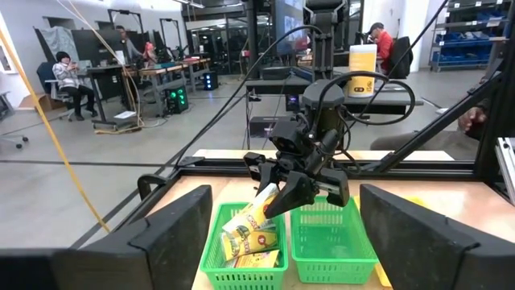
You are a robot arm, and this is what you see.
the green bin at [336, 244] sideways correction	4.7 in to the right
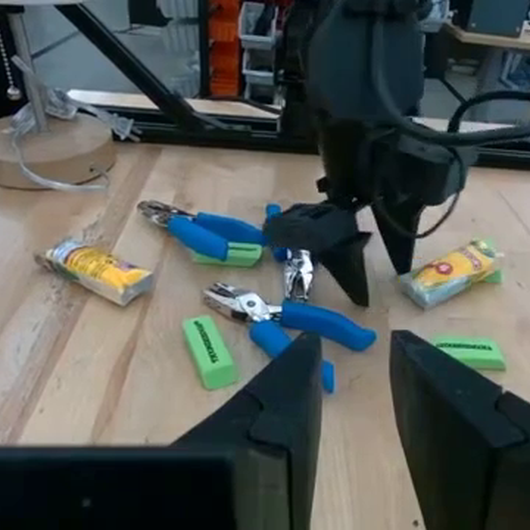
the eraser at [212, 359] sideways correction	2.9 in to the left
